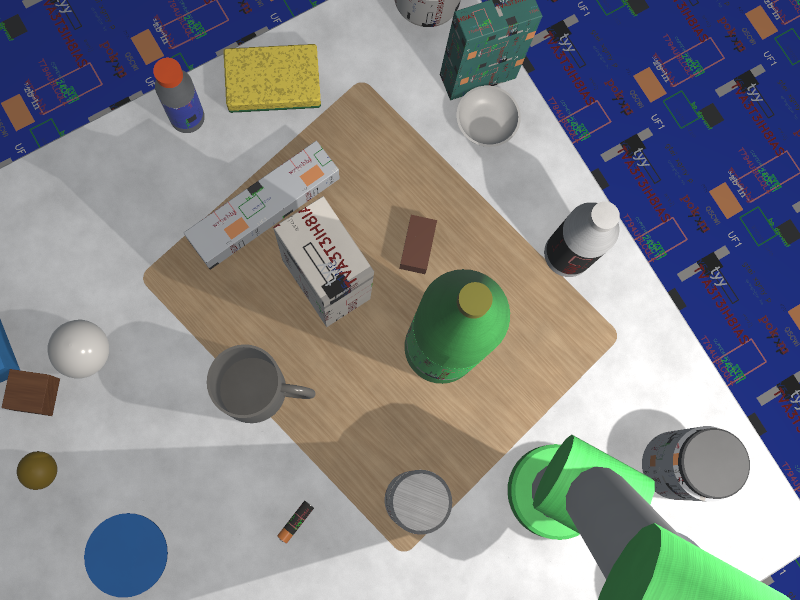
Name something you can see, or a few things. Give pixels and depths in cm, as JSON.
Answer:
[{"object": "can", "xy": [418, 501], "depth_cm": 100.6}, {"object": "block", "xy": [30, 392], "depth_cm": 108.1}]

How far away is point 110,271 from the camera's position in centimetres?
115.5

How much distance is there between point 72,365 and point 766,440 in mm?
1532

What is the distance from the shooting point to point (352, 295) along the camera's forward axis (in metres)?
1.064

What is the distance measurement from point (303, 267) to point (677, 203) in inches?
53.76

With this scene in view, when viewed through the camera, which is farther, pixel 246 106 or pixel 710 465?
pixel 246 106

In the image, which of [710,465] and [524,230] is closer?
[710,465]

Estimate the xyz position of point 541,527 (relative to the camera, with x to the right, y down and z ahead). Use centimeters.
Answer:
(15.9, 25.6, 109.4)

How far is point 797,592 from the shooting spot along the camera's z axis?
2.014 meters

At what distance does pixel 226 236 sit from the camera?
3.713ft

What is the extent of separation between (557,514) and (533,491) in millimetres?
165

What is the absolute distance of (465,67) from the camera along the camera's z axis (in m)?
1.127

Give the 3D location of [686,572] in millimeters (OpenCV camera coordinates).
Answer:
(160, 152, 543)

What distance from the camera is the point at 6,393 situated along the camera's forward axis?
42.48 inches

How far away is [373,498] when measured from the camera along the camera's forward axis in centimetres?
112.3

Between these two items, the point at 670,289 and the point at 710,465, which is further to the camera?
the point at 670,289

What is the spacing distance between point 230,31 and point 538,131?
1.168 meters

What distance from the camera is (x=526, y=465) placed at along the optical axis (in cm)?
110.6
